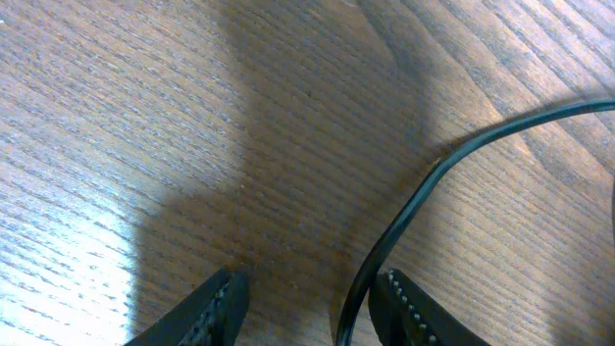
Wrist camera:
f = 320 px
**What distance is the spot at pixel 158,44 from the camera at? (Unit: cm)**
About 9 centimeters

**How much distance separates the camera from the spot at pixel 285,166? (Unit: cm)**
About 10 centimeters

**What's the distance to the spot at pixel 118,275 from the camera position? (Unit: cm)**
About 9 centimeters

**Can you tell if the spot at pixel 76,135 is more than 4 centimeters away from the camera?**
Yep

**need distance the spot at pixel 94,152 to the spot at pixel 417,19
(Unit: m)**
About 0.11 meters

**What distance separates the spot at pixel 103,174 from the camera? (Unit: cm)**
About 9 centimeters

